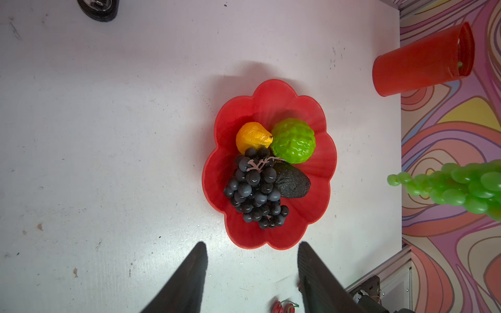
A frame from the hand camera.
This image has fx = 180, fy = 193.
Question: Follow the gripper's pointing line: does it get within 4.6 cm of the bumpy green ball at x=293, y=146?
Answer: No.

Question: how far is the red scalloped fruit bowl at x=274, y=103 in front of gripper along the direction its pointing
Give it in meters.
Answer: 0.241 m.

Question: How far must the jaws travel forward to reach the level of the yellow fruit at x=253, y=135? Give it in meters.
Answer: 0.179 m.

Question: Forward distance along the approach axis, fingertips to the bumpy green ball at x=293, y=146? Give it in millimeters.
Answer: 188 mm.

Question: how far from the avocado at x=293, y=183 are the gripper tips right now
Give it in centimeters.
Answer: 19.8 cm.

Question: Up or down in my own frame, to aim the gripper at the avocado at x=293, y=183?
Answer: Down.

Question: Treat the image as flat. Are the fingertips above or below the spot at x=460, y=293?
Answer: Above.

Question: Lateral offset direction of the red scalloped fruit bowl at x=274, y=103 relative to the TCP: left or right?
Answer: Right.

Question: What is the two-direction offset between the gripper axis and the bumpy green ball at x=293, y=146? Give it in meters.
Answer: 0.068 m to the right, 0.025 m down.

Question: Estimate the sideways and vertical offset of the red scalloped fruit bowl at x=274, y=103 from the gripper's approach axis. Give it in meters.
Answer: 0.042 m to the right, 0.025 m up.

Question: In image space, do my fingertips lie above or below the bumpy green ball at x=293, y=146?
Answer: Below.

